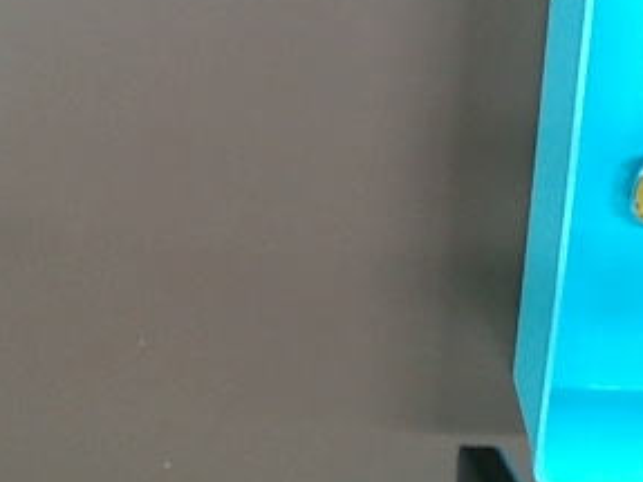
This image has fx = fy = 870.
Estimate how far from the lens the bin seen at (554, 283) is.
Looks like 46.6 cm.
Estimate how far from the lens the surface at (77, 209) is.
Looks like 55.6 cm.
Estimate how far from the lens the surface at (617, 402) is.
Looks like 59.2 cm.
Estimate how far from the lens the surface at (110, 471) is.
Looks like 62.6 cm.
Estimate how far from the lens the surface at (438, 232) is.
Looks like 56.3 cm.
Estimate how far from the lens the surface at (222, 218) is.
Looks like 55.9 cm.
